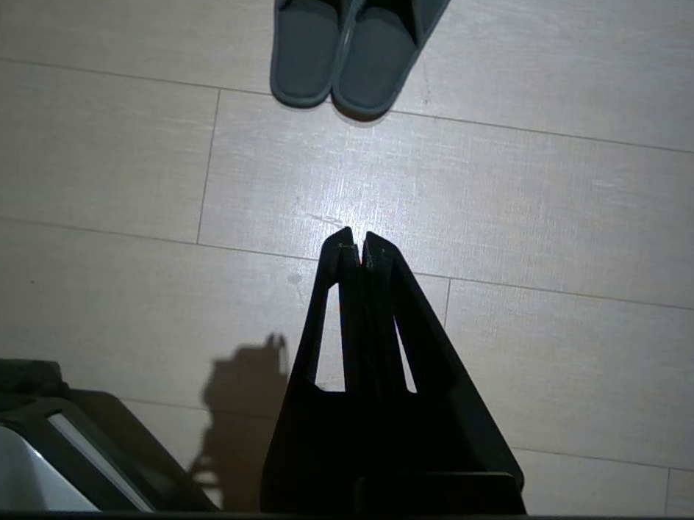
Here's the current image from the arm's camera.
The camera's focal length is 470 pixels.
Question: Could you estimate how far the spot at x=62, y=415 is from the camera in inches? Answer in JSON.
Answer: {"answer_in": 14.5}

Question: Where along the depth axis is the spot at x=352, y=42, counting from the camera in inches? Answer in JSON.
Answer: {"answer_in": 23.0}

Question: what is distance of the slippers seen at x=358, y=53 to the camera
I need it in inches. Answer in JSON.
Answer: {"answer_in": 22.9}

